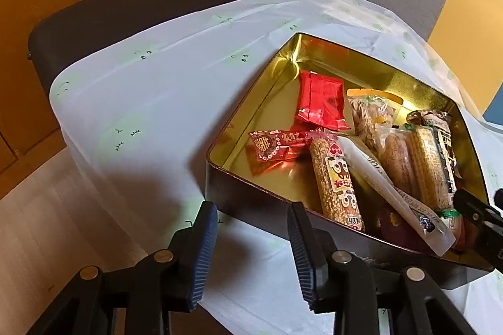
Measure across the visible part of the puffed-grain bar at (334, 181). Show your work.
Physical size ≈ 2.8 cm
Edge pixels: (317, 186), (350, 177)
Size in pixels = sqrt((350 - 317)^2 + (186 - 177)^2) = 34 px
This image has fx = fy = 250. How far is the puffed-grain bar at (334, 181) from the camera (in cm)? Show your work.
Depth = focal length * physical size / size in pixels = 250 * 2.8 / 34 = 20.6 cm
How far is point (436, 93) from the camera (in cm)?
30.5
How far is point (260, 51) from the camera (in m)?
0.377
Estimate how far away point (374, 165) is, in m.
0.220
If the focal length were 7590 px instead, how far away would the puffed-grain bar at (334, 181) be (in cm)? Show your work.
Depth = focal length * physical size / size in pixels = 7590 * 2.8 / 34 = 625.1 cm
